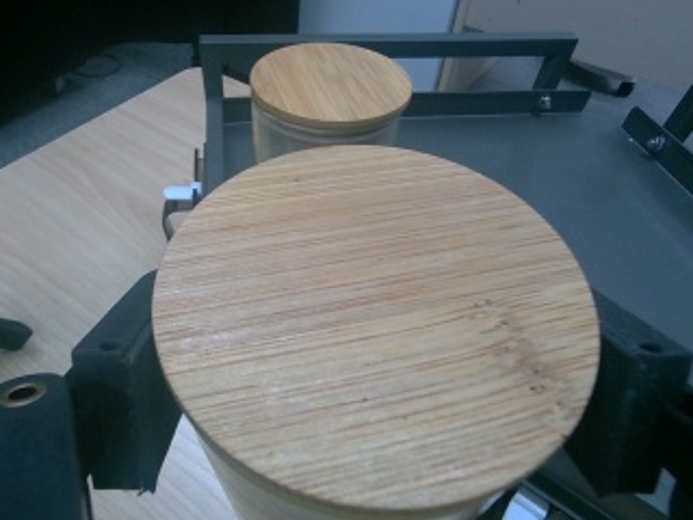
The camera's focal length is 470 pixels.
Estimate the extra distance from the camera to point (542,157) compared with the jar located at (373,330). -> Approx. 23.6 centimetres
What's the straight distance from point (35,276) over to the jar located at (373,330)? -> Approx. 36.8 centimetres
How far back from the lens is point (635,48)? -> Approx. 128.3 centimetres
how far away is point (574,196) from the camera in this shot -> Approx. 27.1 centimetres
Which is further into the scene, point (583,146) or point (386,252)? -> Point (583,146)
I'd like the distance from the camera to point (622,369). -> Approx. 6.8 centimetres
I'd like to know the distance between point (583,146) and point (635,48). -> Approx. 124.8 centimetres
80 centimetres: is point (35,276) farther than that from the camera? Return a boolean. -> False
